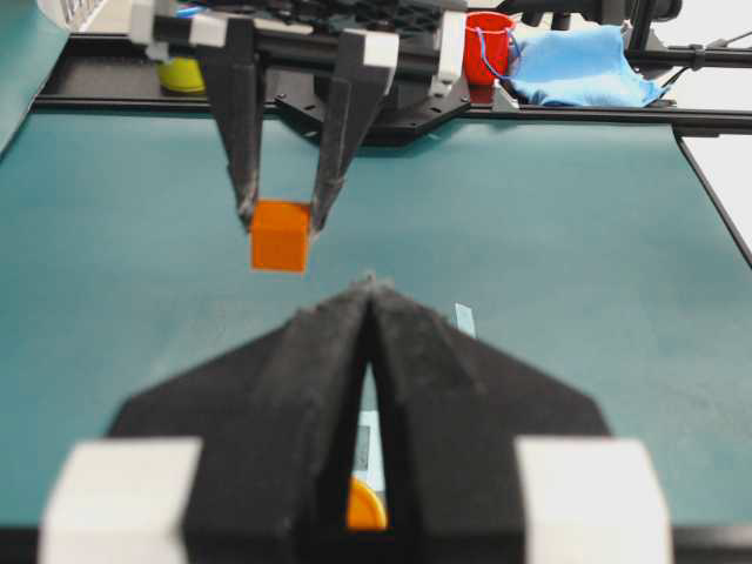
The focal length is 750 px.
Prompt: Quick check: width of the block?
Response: 2.2 cm

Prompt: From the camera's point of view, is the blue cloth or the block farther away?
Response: The blue cloth

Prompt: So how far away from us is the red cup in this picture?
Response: 89.3 cm

